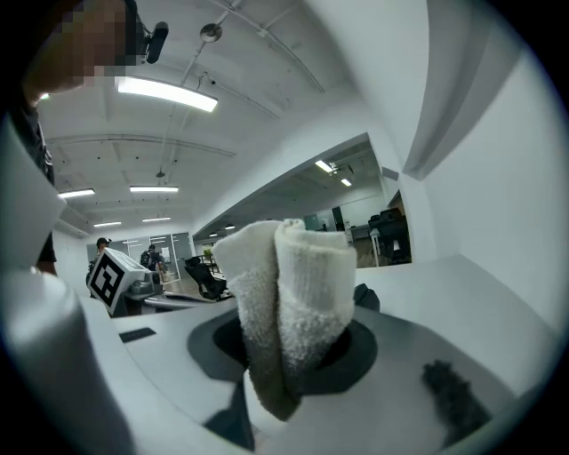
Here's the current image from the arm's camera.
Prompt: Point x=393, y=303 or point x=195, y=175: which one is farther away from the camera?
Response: Point x=195, y=175

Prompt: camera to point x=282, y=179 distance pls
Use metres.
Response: 2.44 metres

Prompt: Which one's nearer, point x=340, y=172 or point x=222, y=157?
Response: Point x=222, y=157

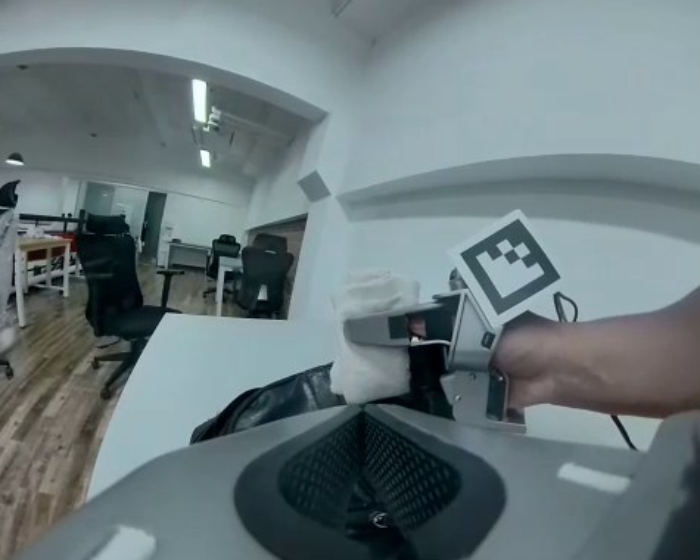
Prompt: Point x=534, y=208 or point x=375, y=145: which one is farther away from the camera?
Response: Point x=375, y=145

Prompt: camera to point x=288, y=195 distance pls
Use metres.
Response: 2.89 metres

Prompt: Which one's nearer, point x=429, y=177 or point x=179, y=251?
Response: Point x=429, y=177

